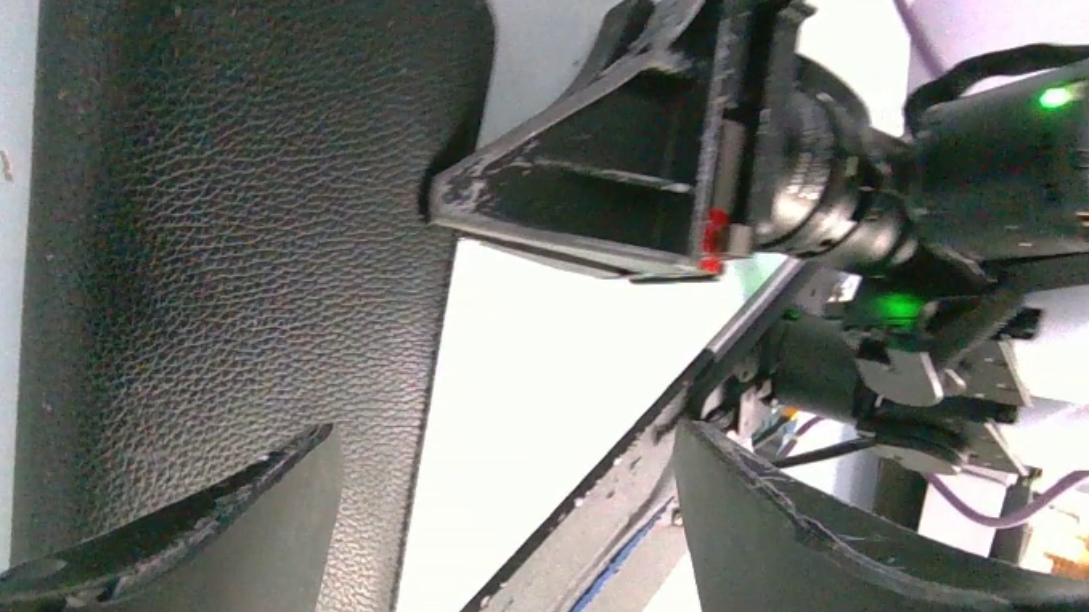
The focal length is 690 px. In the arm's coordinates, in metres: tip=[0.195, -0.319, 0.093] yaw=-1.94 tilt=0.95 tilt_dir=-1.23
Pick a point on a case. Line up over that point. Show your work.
Case: at (228, 206)
Going straight down, the gripper lands at: (326, 366)
Error right in the picture ~ -0.023 m
Error up in the picture ~ 0.047 m
Picture right, in the arm's axes = (cos(yaw), sin(yaw)) = (cos(-1.94), sin(-1.94)) = (-0.361, -0.933)
Picture up, in the arm's axes = (-sin(yaw), cos(yaw)) = (0.933, -0.361)
Move = error right * picture right + error up * picture up = -0.023 * (-0.361, -0.933) + 0.047 * (0.933, -0.361) = (0.052, 0.004) m
New position = tip + move = (0.195, -0.319) + (0.052, 0.004) = (0.247, -0.315) m
Distance to move = sqrt(0.052**2 + 0.004**2) = 0.052 m
Lined up already (within 0.02 m)? 0.052 >= 0.02, so no
